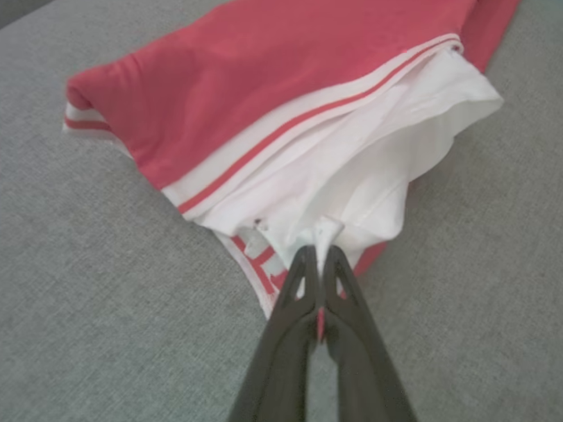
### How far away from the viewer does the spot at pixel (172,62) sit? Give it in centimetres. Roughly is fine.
Depth: 15 centimetres.

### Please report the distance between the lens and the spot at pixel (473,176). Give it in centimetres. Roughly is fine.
About 18 centimetres.

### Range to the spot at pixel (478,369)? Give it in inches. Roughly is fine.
Around 5 inches.

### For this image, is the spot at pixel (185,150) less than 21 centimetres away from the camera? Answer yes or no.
yes

